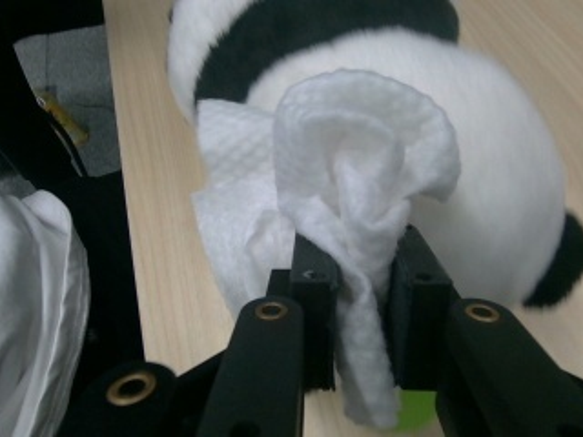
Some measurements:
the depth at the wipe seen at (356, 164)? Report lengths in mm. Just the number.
86

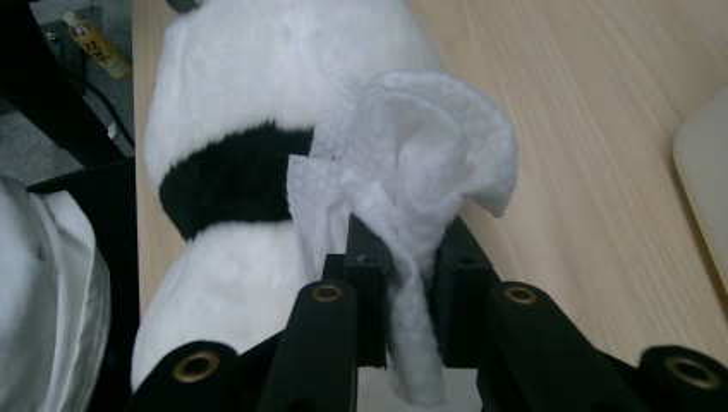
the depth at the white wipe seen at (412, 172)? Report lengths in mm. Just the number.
85

